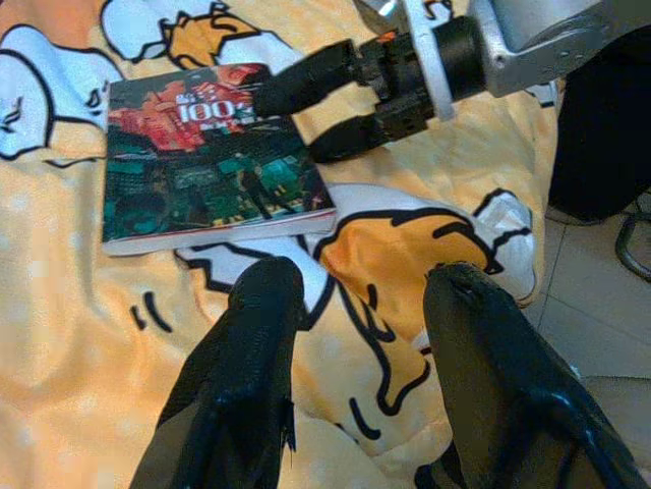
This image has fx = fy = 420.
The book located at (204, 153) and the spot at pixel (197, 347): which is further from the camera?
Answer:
The book located at (204, 153)
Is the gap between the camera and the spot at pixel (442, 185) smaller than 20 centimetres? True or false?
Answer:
False
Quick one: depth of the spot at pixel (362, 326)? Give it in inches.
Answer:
9.6 inches
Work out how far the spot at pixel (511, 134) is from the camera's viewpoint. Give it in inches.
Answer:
15.1 inches
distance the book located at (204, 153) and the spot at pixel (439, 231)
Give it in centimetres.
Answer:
17.0 centimetres
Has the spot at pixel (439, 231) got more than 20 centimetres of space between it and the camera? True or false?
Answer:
True
